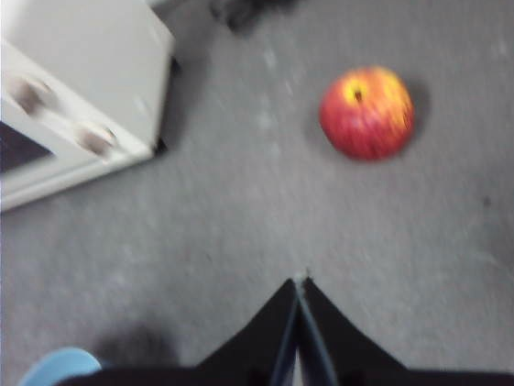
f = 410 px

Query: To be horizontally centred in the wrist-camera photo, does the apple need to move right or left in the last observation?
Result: Left.
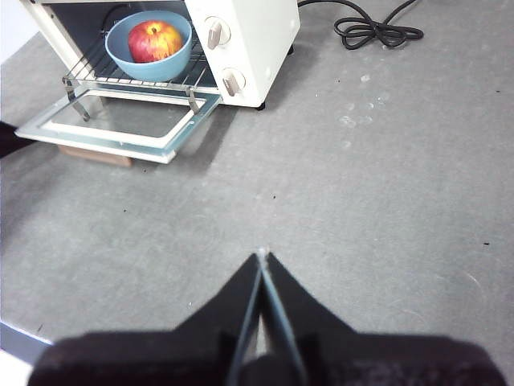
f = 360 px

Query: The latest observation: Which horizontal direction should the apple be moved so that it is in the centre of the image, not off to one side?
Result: Right.
